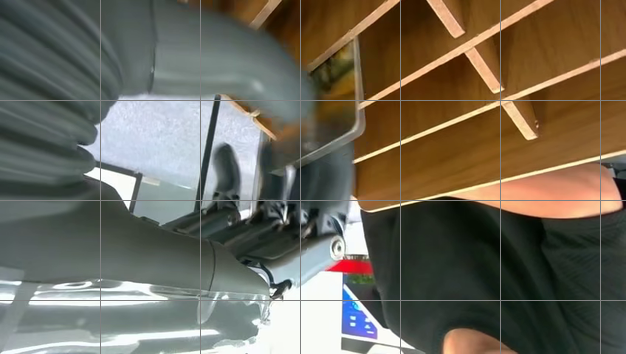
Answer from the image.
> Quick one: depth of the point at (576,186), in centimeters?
The distance between the lens and the point at (576,186) is 38.2 cm.
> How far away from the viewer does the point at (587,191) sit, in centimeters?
The range from the camera to the point at (587,191) is 38.0 cm.
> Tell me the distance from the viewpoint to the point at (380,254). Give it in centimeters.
Looking through the camera, the point at (380,254) is about 70.3 cm away.
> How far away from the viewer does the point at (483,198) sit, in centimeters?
The distance between the lens and the point at (483,198) is 41.3 cm.
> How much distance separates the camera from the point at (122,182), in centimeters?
The z-distance from the camera to the point at (122,182) is 258.7 cm.
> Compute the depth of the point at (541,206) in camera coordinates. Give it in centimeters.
The distance from the camera to the point at (541,206) comes out to 39.6 cm.
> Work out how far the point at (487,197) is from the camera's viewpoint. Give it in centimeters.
Relative to the camera, the point at (487,197) sits at a depth of 41.0 cm.
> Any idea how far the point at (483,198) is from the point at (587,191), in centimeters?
From the point at (483,198) to the point at (587,191) it is 11.4 cm.
